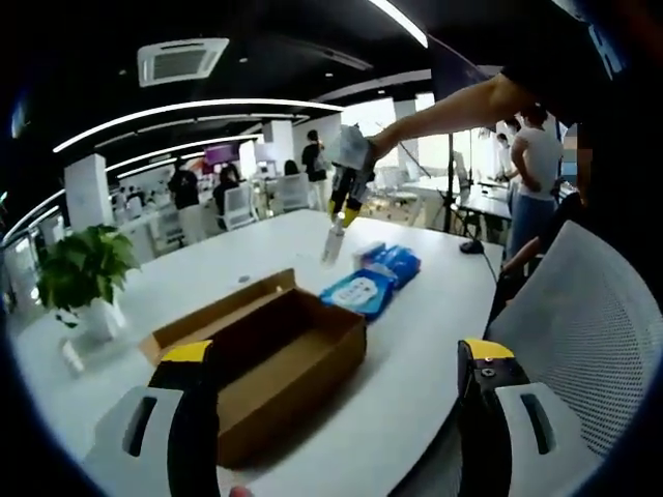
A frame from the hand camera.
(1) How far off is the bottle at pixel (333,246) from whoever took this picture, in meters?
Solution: About 0.463 m
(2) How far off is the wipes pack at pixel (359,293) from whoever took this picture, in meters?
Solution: About 0.459 m
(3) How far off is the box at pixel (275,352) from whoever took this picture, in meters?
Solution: About 0.347 m
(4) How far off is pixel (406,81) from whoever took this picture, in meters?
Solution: About 3.407 m
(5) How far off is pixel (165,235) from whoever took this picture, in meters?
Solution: About 2.358 m
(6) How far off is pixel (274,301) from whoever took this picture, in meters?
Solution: About 0.356 m
